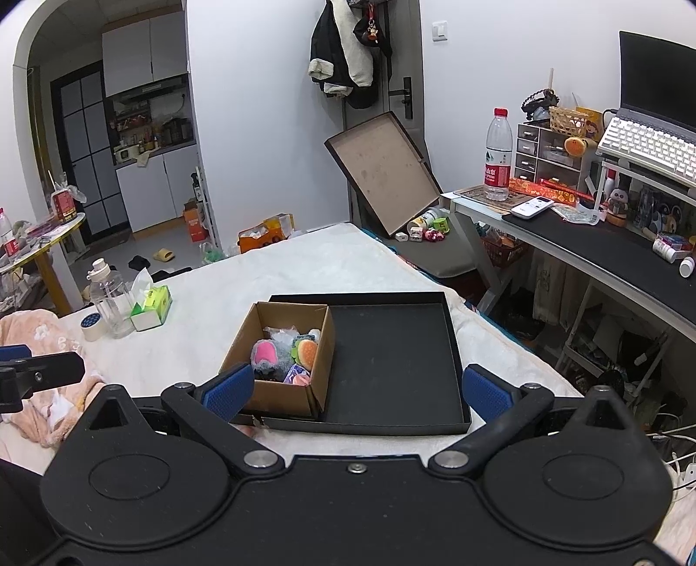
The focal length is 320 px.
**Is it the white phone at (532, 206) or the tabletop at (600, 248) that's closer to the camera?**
The tabletop

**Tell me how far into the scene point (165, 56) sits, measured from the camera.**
200.0 centimeters

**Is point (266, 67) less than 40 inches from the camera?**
No

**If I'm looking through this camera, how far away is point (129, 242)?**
252.1 centimeters

